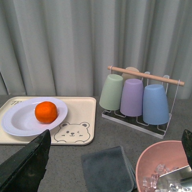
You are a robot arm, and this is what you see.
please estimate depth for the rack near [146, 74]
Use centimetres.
Roughly 50.6 centimetres from the viewpoint.
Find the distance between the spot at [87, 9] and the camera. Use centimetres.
The depth is 57.8 centimetres.
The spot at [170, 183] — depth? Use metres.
The depth is 0.323 metres.
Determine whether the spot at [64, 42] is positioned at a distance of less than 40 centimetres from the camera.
no
